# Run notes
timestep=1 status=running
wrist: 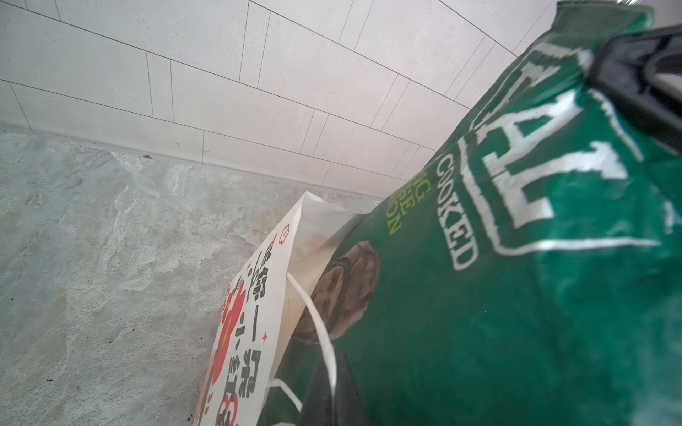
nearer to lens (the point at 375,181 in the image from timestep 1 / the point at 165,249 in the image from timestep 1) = point at 165,249 in the image from timestep 1
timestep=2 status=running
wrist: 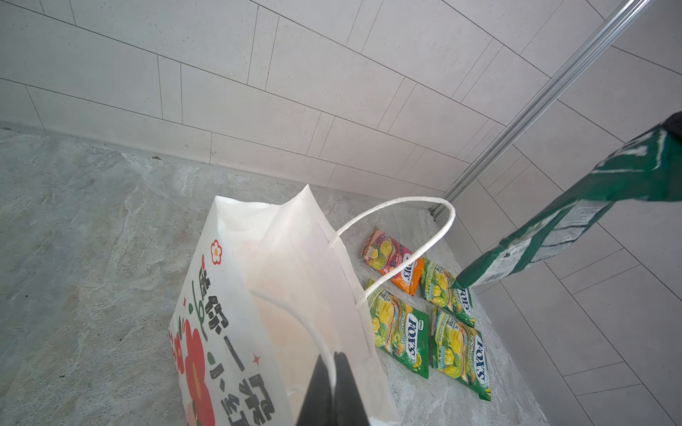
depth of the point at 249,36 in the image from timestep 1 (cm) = 46
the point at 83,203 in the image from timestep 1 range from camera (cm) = 42
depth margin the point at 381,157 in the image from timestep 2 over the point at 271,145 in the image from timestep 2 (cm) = 10
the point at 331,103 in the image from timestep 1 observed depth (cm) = 58
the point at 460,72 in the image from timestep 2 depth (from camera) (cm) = 58
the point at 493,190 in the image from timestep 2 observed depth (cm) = 76
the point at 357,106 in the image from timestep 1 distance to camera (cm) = 60
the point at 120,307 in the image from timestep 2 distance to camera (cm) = 35
